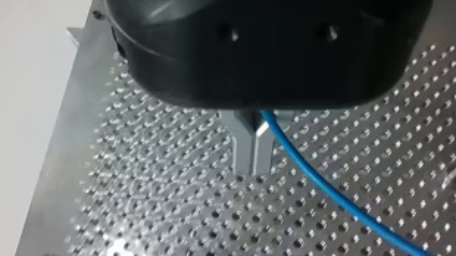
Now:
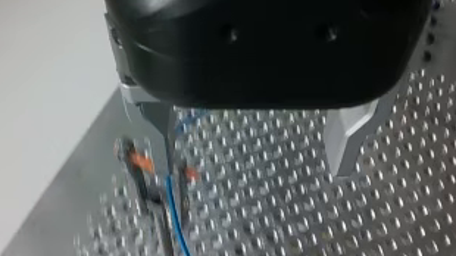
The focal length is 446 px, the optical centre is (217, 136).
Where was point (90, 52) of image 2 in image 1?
[19, 101]
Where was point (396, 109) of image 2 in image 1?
hidden
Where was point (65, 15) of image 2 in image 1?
out of view
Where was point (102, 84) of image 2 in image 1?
[38, 132]
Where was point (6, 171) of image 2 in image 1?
out of view
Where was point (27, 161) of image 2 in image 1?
out of view
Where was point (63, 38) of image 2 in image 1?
out of view
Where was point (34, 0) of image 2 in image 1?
out of view
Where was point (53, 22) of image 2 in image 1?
out of view
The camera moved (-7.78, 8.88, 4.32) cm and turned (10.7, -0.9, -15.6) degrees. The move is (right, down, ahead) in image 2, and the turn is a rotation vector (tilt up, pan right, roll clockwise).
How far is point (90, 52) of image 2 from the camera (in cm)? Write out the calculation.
Match in image 1: (19, 101)
Lens distortion: small
Without the rotation = (19, 101) rotated by (-10.7, 0.9, 15.6) degrees = (34, 133)
Shift in y = 133 - 52 = 81 px
Pixels from centre = 133 - 136 = -3 px
Depth = (focal length * move down - pixels from centre * move ahead) / shift = (446 * 8.88 - (-3) * 4.32) / 81 = (3960.48 - (-12.96)) / 81 = 3973.44 / 81 = 49.1 cm
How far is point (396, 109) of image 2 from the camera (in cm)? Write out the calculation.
Match in image 1: hidden, so can't triangulate
Estimated depth: about 44.1 cm
